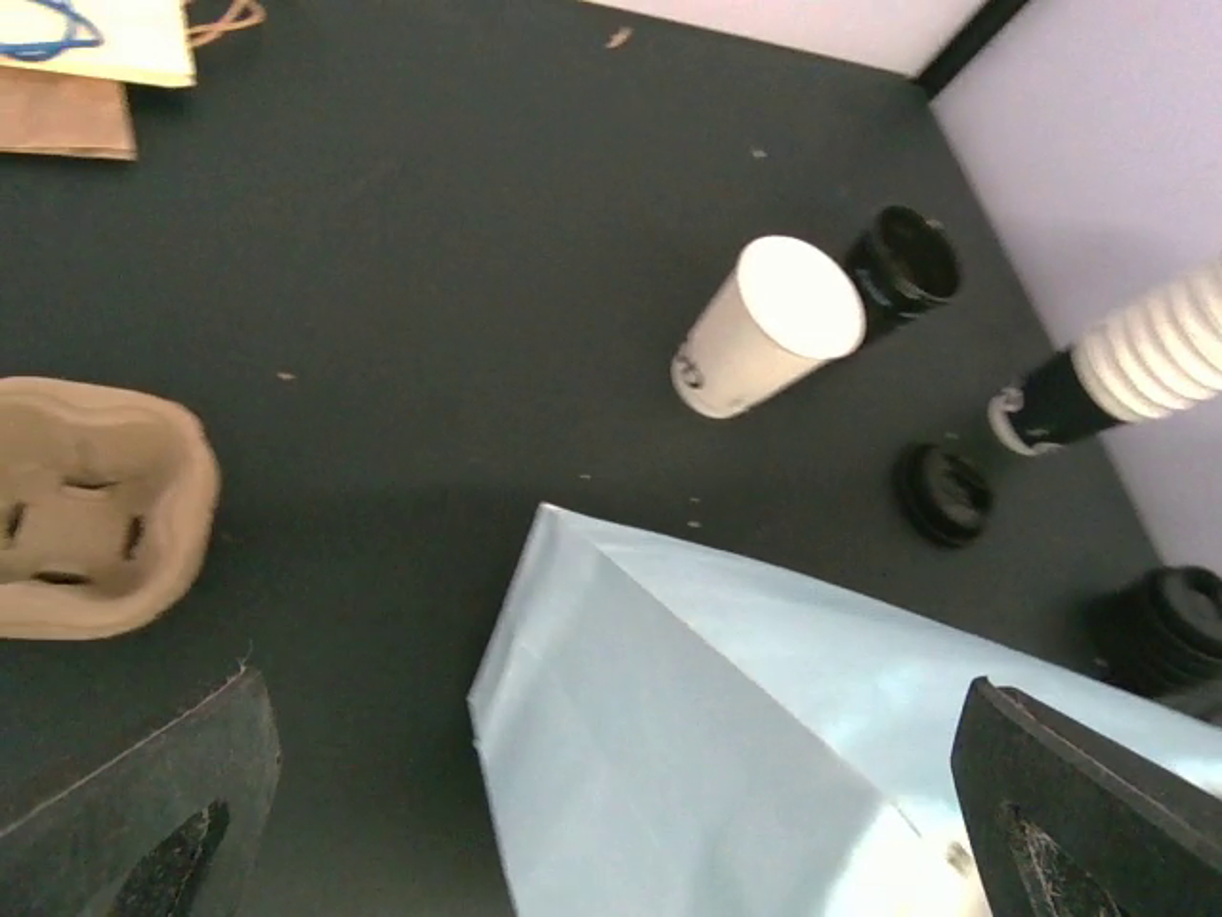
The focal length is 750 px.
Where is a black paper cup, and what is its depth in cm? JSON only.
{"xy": [913, 285], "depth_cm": 53.4}
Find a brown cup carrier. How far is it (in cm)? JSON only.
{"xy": [107, 469], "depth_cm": 33.8}
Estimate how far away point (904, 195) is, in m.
0.761
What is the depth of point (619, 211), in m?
0.577
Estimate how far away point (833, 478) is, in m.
0.562
